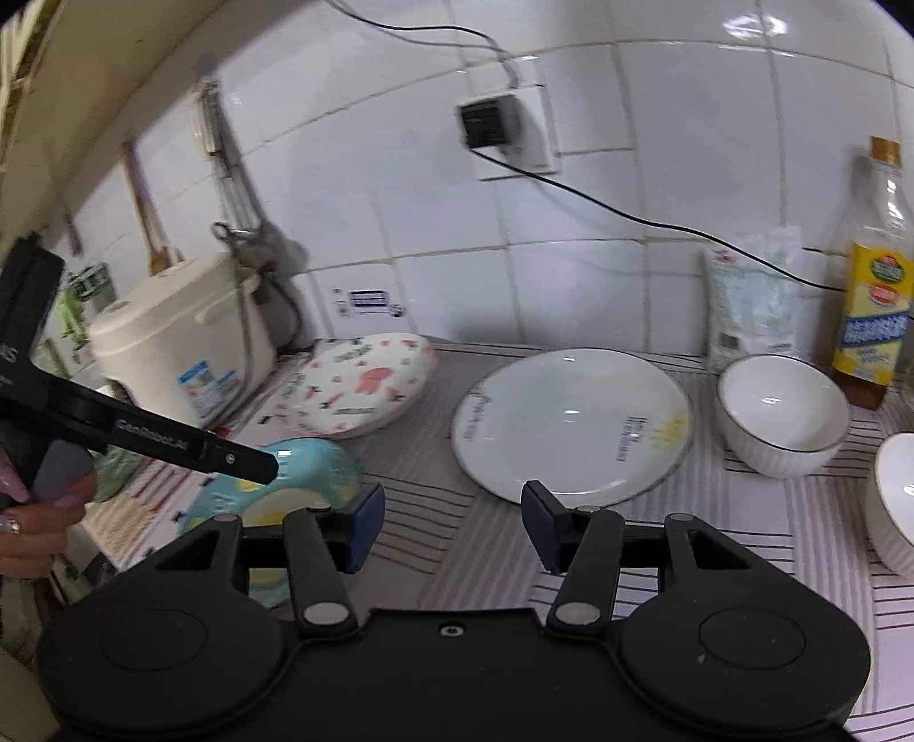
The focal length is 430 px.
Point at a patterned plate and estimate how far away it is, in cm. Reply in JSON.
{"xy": [360, 384], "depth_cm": 51.7}
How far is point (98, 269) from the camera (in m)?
0.87
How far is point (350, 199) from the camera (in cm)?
48.7
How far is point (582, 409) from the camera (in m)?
0.37
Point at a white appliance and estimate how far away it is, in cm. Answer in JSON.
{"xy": [169, 341], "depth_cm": 43.9}
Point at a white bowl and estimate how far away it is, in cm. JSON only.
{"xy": [782, 413], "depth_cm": 28.6}
